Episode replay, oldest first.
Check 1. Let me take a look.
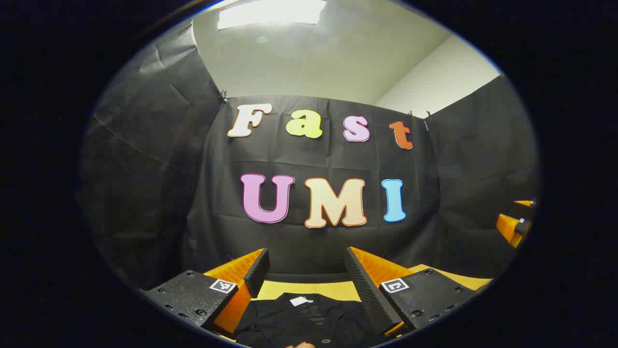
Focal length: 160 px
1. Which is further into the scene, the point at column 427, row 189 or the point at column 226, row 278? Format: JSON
{"estimate": "point at column 427, row 189"}
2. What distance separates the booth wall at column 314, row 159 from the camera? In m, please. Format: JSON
{"estimate_m": 0.843}
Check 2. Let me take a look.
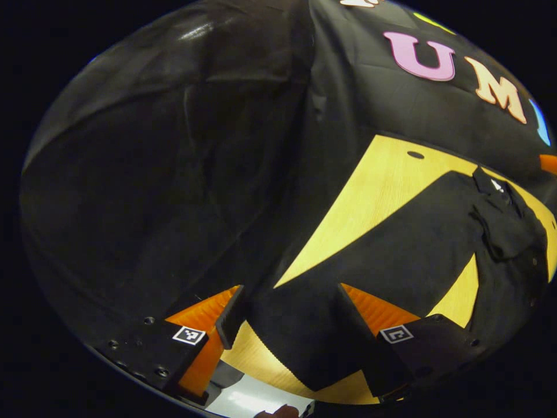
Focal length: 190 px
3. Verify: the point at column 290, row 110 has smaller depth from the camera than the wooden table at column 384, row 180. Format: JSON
{"estimate": false}
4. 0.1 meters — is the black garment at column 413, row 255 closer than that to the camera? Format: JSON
{"estimate": false}
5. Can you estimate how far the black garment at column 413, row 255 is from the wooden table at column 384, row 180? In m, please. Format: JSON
{"estimate_m": 0.183}
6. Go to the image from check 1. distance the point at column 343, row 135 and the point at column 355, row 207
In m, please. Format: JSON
{"estimate_m": 0.493}
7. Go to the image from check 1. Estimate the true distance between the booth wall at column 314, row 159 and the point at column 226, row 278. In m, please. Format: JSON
{"estimate_m": 0.797}
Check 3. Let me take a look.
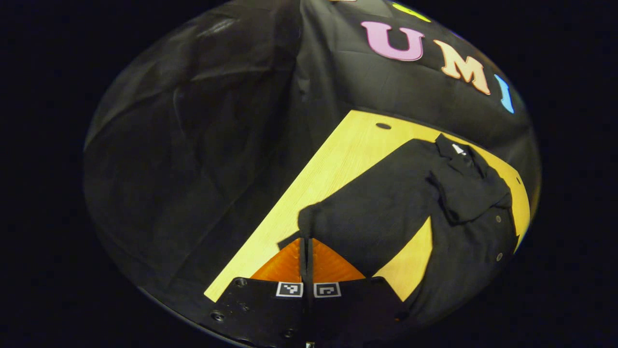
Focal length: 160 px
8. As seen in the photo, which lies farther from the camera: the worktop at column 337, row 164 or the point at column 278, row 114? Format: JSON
{"estimate": "point at column 278, row 114"}
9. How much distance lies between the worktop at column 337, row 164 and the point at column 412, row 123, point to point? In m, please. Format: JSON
{"estimate_m": 0.448}
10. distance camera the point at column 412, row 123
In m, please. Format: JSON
{"estimate_m": 0.470}
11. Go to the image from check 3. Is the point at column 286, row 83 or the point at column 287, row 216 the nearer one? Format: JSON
{"estimate": "point at column 287, row 216"}
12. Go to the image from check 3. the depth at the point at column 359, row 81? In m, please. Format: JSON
{"estimate_m": 0.586}
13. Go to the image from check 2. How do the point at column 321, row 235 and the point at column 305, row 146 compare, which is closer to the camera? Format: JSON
{"estimate": "point at column 321, row 235"}
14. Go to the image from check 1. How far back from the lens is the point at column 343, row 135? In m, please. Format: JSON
{"estimate_m": 0.901}
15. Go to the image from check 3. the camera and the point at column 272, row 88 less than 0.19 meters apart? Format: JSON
{"estimate": false}
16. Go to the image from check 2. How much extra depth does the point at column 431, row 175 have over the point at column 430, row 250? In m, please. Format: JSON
{"estimate_m": 0.129}
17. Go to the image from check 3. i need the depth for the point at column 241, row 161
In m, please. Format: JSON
{"estimate_m": 0.396}
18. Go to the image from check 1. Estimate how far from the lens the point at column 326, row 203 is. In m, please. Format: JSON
{"estimate_m": 0.772}
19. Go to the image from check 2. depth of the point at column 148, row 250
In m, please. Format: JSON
{"estimate_m": 0.230}
